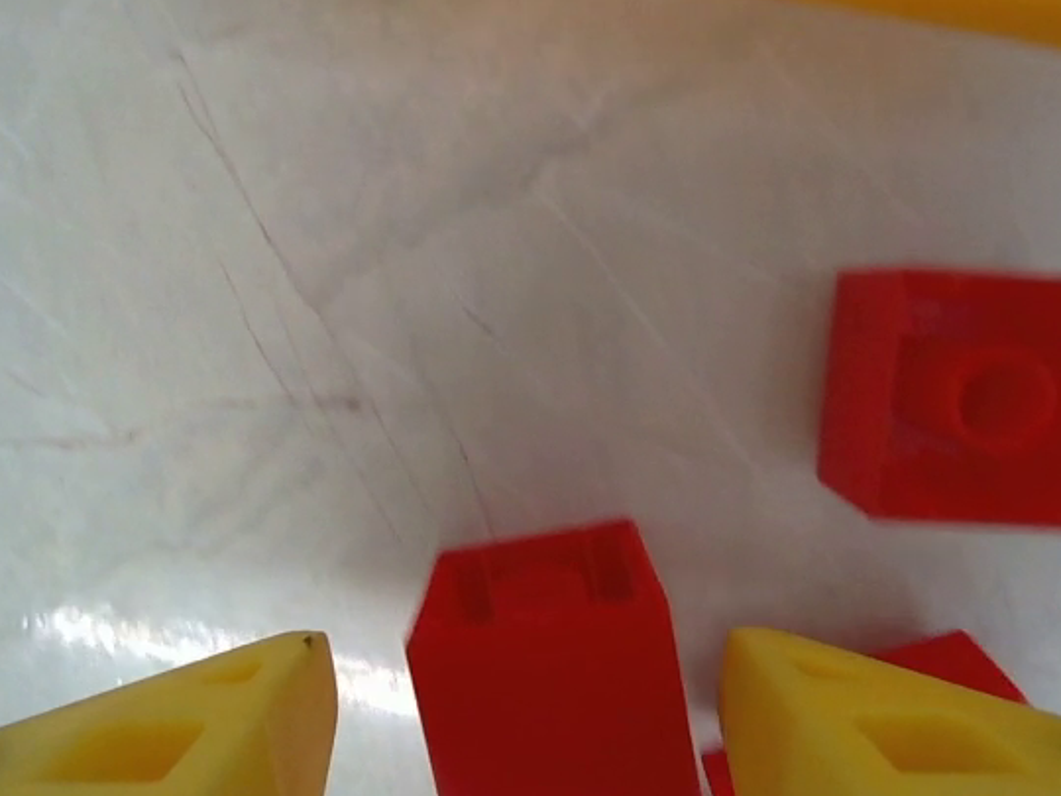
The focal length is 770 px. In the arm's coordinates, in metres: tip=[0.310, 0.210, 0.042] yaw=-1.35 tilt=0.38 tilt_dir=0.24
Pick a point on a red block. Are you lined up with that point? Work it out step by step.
Red block: at (553, 722)
Going straight down, the gripper lands at: (525, 671)
Gap right in the picture ≈ 0.003 m
Gap up in the picture ≈ -0.006 m
Picture right, in the arm's axes = (cos(yaw), sin(yaw)) = (cos(-1.35), sin(-1.35)) = (0.219, -0.976)
Picture up, in the arm's axes = (-sin(yaw), cos(yaw)) = (0.976, 0.219)
Move = gap right · picture right + gap up · picture up = 0.003 · (0.219, -0.976) + (-0.006) · (0.976, 0.219) = (-0.005, -0.004) m
Target = tip + move = (0.310, 0.210) + (-0.005, -0.004) = (0.305, 0.206) m
Length of the move = √((-0.005)² + (-0.004)²) = 0.006 m
Lined up (within 0.02 m)? 0.006 < 0.02, so yes
